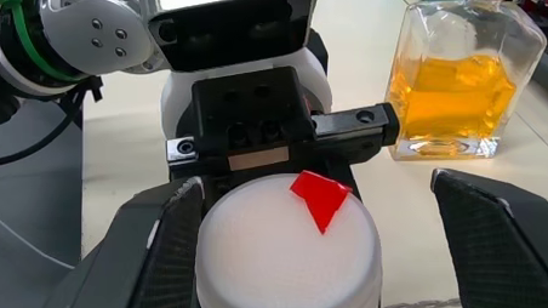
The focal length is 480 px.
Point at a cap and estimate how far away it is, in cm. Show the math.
Position in the image: (289, 292)
Edges: (197, 276), (381, 276)
Size in the image = 381 − 197 = 184 px
Real size ≈ 3.7 cm
Depth = focal length × real size ÷ size in the image = 480 × 3.7 ÷ 184 = 9.7 cm
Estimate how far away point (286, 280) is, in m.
0.09
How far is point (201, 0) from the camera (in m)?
0.10
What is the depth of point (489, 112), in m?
0.37
